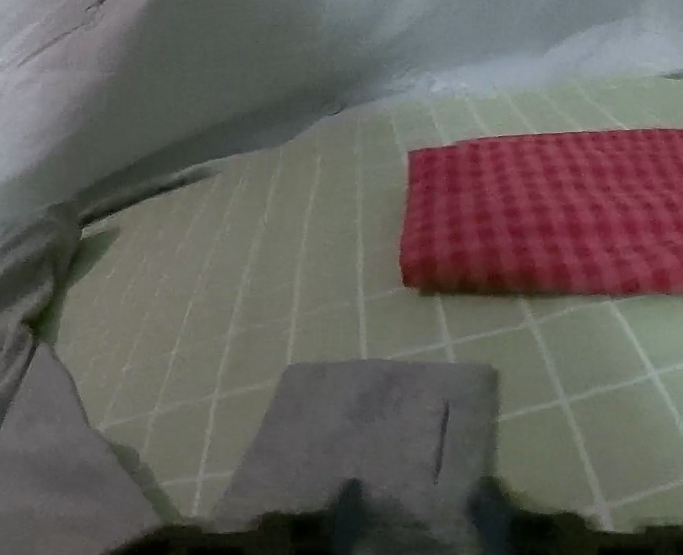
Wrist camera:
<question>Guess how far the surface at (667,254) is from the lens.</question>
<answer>I'd estimate 20.6cm.</answer>
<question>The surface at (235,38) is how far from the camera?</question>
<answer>47.2cm.</answer>
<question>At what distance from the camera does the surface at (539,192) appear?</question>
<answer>Roughly 27.2cm.</answer>
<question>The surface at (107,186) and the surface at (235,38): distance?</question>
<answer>That's roughly 22.5cm.</answer>
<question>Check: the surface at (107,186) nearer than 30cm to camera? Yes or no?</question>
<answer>no</answer>
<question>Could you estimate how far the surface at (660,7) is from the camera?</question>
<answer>The surface at (660,7) sits about 44.0cm away.</answer>
